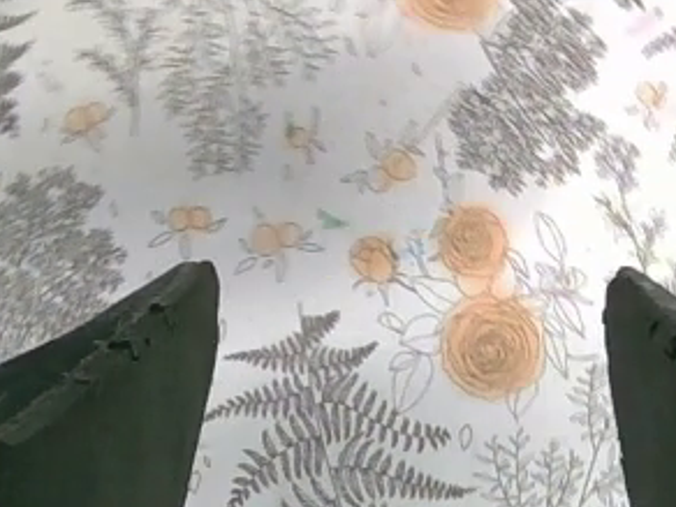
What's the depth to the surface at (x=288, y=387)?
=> 36.7 cm
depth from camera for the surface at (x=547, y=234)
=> 34.9 cm
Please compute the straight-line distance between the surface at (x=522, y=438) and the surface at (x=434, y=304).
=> 6.2 cm
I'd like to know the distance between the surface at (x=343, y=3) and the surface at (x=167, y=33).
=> 7.5 cm
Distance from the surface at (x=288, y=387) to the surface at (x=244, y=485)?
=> 4.2 cm
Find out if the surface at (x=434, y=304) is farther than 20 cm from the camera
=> yep
